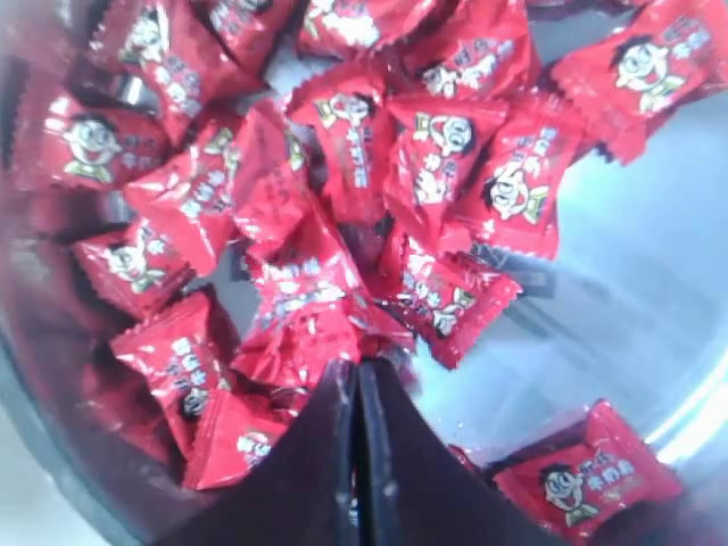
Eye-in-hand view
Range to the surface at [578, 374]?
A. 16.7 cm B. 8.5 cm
A

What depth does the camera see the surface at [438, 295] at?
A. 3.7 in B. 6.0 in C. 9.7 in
B

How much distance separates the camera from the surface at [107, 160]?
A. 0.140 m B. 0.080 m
A

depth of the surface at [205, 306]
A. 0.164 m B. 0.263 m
A

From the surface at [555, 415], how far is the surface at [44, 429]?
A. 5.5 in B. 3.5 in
A

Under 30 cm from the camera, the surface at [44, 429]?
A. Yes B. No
A

